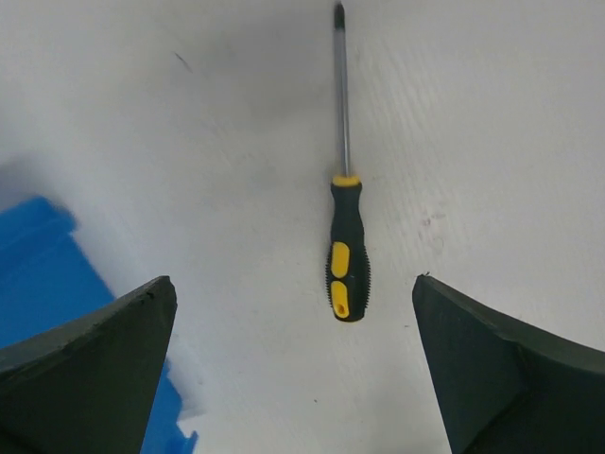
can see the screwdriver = yes
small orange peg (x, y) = no small orange peg visible
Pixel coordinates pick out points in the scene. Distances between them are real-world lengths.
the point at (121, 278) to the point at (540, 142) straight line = 31.6 cm
